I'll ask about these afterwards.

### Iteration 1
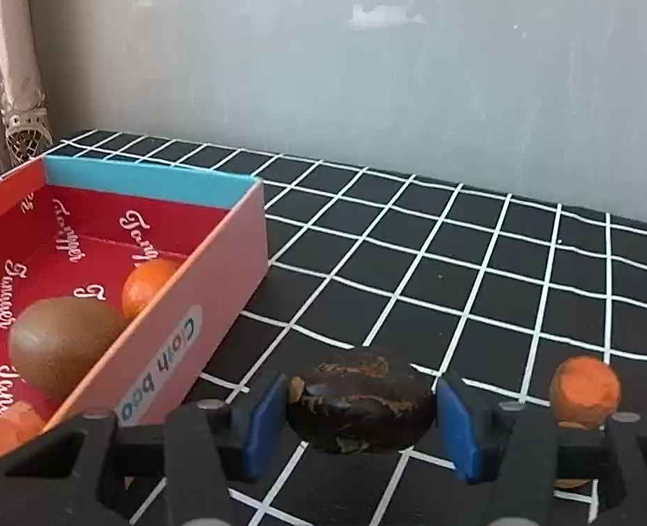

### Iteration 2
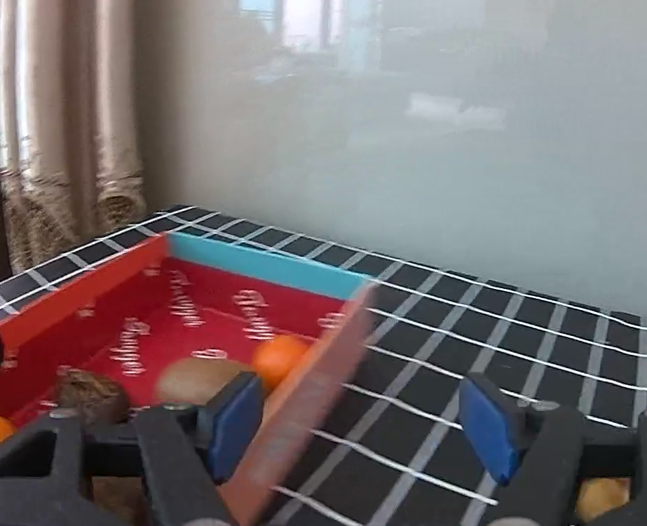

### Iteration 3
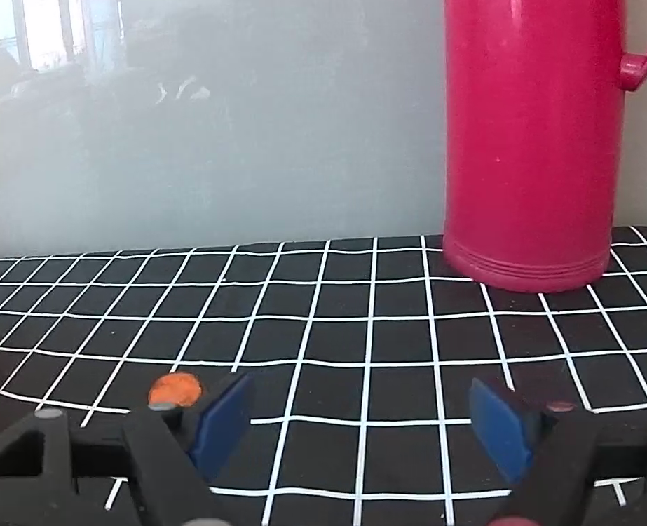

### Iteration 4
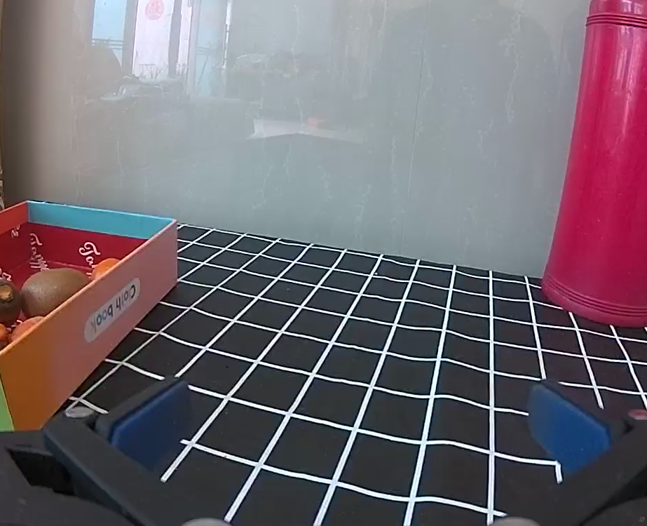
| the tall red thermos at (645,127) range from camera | 14.9 inches |
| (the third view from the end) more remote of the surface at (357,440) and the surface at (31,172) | The surface at (31,172) |
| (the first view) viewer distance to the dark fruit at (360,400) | 4.8 inches |
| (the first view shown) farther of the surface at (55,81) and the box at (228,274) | The surface at (55,81) |
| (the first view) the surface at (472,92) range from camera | 15.3 inches |
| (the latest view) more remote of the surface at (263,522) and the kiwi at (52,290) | The kiwi at (52,290) |
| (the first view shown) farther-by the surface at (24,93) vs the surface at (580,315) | 10.6 inches |
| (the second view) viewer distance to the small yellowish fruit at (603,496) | 7.9 inches |
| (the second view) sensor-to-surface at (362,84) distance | 19.9 inches |
